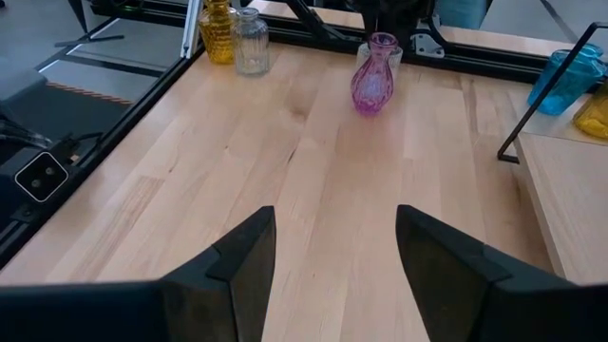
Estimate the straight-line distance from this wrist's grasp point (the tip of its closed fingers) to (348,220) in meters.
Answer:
0.243

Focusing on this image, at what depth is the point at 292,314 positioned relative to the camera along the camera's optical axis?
0.913ft

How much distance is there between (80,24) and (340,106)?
8.927 ft

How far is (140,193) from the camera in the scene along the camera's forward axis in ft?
1.180

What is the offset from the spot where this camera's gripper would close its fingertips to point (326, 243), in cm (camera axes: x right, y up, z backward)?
(1.4, -5.7, -21.7)

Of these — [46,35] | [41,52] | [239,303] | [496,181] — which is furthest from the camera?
[46,35]

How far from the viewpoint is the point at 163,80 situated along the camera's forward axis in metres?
0.510

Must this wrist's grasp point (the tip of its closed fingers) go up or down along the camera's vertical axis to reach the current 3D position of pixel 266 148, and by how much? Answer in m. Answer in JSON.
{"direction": "up", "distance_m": 0.049}

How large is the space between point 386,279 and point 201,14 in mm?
512

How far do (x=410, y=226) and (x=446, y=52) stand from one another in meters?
0.586

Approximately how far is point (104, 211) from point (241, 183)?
0.154 metres

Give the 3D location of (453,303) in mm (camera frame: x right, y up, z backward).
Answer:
(36, -31, -73)

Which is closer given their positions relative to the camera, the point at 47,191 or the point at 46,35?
the point at 47,191

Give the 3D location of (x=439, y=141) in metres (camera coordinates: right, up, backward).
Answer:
(0.193, 0.043, -0.437)

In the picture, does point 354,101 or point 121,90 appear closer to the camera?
point 354,101

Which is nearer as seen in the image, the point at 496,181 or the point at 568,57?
the point at 568,57

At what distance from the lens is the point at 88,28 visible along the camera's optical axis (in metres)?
2.292

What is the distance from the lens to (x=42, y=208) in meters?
0.333

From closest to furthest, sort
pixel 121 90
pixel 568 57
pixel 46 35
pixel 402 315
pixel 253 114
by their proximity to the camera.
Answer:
pixel 402 315, pixel 568 57, pixel 253 114, pixel 121 90, pixel 46 35

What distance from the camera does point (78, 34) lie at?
222.5 cm

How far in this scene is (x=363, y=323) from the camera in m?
0.276

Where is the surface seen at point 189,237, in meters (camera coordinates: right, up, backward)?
(-0.120, -0.069, -0.325)

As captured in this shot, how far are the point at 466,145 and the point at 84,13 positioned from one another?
2882 mm

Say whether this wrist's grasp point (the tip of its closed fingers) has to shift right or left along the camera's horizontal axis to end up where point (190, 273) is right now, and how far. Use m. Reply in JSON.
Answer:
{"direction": "left", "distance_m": 0.033}

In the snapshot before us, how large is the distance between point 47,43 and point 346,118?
2613mm

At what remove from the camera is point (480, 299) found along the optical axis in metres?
0.064

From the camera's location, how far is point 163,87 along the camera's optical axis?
1.631 feet
